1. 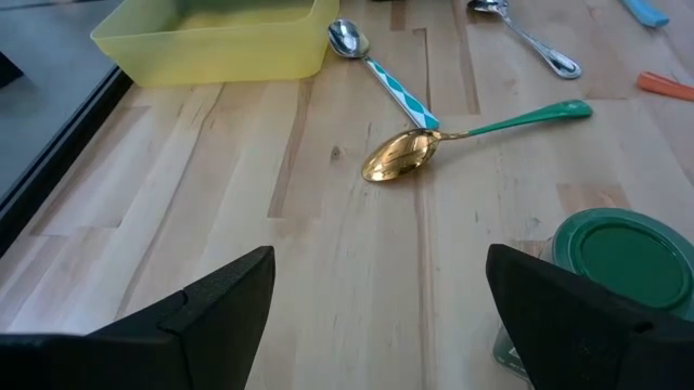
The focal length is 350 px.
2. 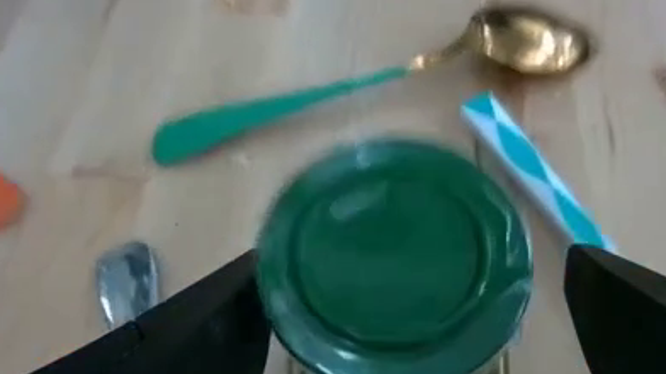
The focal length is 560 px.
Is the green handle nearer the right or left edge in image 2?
left
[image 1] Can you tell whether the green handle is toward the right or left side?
right
